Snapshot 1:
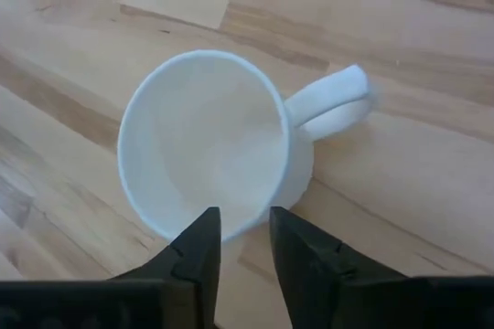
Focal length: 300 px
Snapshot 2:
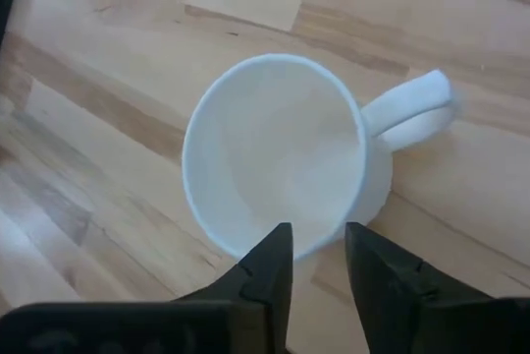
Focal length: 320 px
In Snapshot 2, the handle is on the right.
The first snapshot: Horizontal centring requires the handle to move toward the left.
